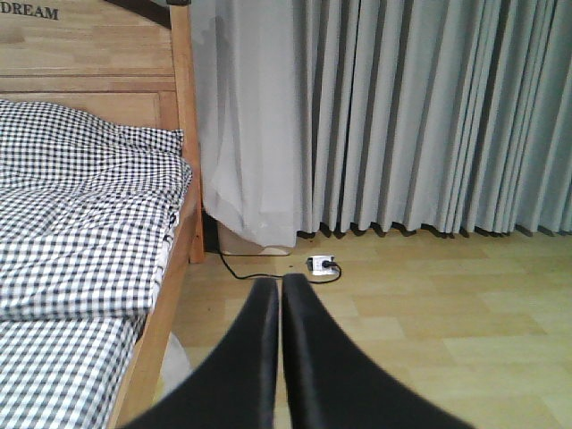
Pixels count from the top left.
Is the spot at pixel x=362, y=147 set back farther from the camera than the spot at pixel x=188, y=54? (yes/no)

Yes

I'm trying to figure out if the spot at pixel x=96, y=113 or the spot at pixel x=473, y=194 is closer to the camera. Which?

The spot at pixel x=96, y=113

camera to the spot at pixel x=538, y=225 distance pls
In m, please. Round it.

Around 2.2 meters

